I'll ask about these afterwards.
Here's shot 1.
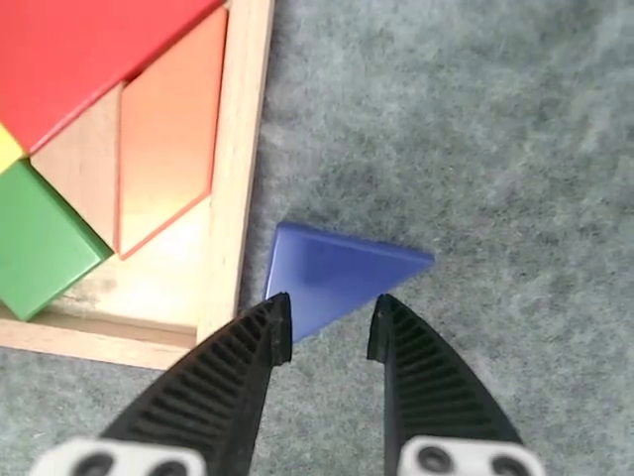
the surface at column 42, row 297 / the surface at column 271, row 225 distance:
3 inches
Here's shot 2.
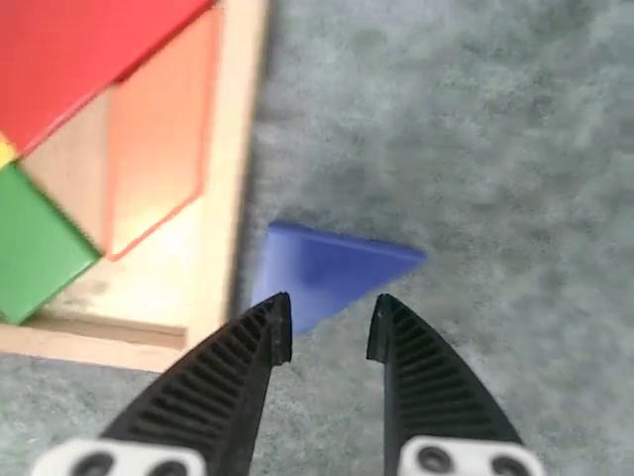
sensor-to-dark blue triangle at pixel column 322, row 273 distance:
5 inches
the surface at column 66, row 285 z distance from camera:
5 inches
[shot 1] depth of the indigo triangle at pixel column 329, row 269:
5 inches
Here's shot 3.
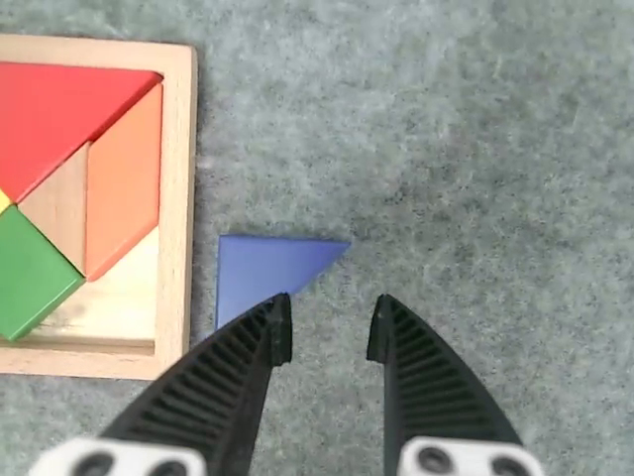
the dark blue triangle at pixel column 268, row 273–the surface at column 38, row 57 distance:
4 inches
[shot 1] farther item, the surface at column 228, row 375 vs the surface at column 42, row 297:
The surface at column 42, row 297
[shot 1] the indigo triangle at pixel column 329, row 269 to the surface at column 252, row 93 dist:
2 inches
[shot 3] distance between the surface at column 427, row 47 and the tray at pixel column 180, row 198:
4 inches
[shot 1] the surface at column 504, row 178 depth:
5 inches
